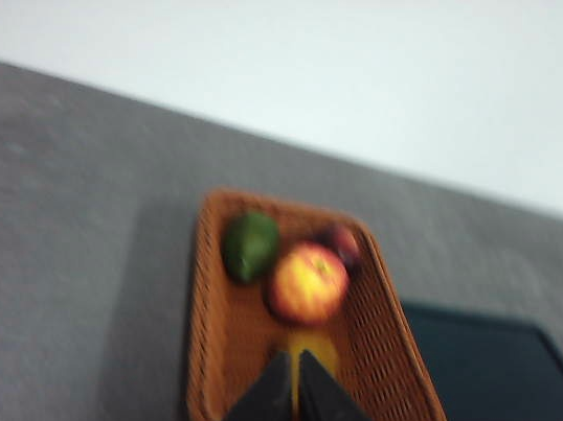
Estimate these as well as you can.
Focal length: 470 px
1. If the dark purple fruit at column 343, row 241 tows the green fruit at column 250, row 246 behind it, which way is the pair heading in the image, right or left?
right
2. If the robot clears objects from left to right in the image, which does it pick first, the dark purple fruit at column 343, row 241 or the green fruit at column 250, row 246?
the green fruit
